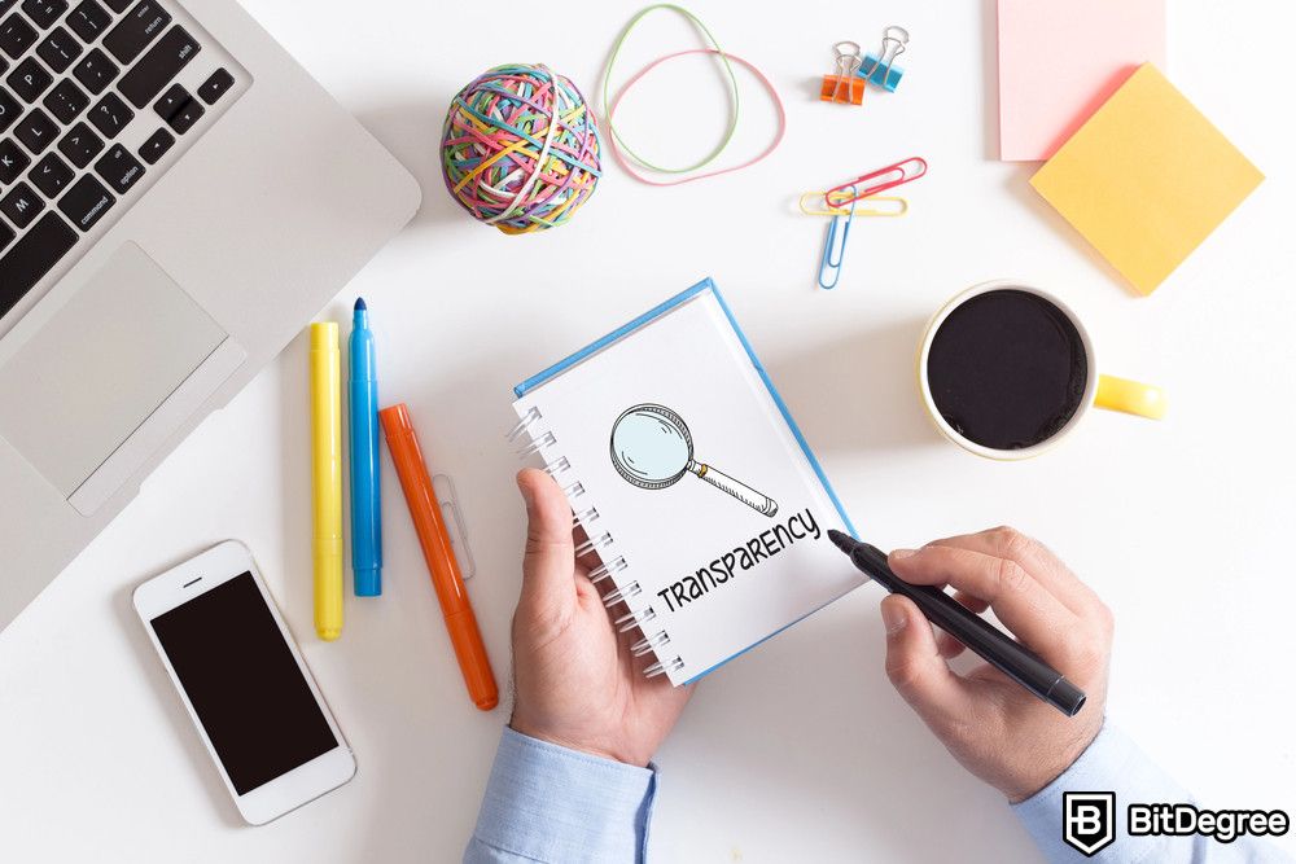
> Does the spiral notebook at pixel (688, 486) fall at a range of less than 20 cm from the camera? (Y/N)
N.
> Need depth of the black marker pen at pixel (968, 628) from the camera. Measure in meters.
The black marker pen at pixel (968, 628) sits about 0.557 m away.
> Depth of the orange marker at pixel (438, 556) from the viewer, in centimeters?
Maybe 63.3 cm.
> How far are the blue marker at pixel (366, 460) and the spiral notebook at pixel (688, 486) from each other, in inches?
Approximately 6.1 in.
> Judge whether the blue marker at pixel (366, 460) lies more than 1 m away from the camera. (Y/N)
N.
